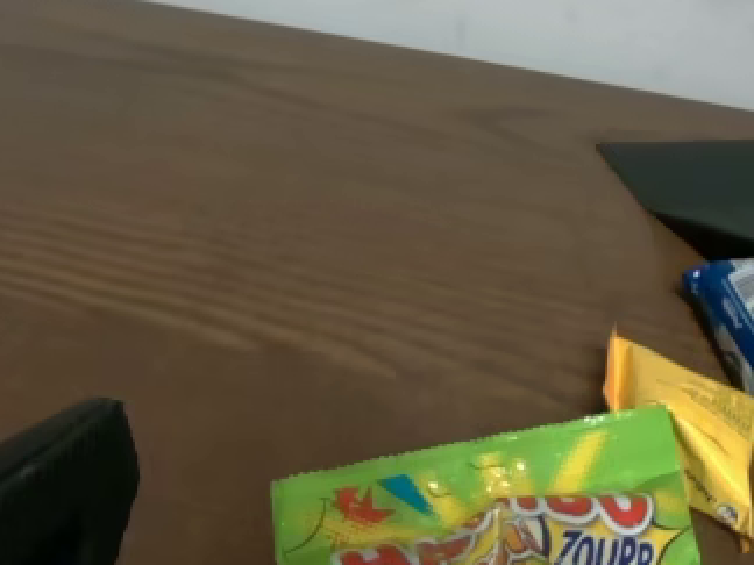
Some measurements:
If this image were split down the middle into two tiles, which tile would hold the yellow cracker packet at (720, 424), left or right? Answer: Right.
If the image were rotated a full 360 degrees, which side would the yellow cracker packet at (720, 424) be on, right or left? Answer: Right.
